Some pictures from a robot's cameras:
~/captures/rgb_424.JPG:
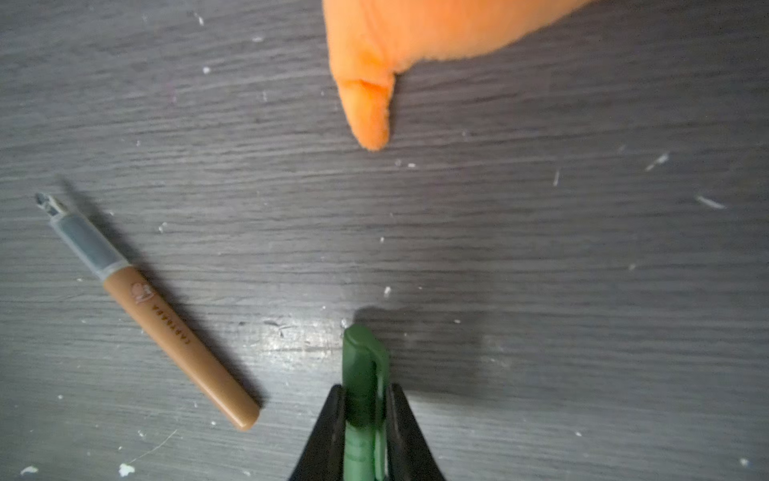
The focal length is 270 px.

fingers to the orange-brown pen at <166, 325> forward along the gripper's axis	23 mm.
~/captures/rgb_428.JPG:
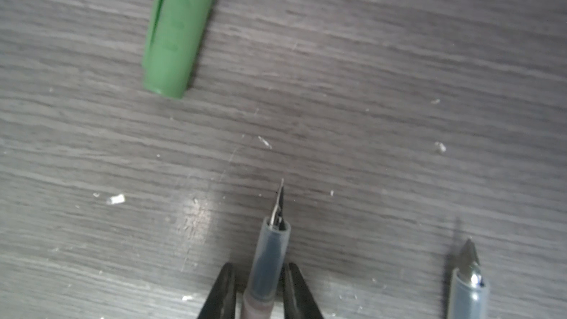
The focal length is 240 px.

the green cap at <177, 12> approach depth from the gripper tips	20 mm.
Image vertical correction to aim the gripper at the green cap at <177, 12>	Up.
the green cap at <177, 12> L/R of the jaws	Left.
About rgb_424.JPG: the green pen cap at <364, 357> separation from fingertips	16 mm.
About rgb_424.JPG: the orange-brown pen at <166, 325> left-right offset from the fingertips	Left: 79 mm.
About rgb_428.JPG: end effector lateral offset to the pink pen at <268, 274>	Right: 4 mm.
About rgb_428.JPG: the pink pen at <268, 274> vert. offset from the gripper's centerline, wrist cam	Up: 6 mm.
